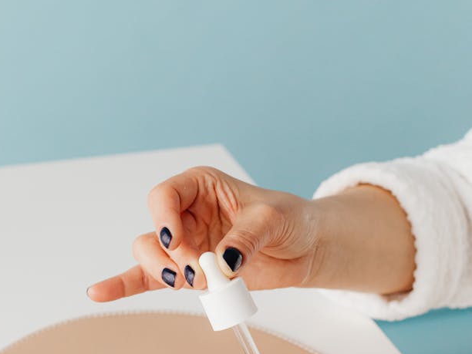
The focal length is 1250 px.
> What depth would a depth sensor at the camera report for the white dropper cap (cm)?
about 57.3cm
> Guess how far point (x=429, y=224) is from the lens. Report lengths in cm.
about 79.4cm
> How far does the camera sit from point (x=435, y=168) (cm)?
about 82.5cm
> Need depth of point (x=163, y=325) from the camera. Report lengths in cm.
about 74.1cm
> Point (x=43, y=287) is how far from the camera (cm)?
about 78.4cm
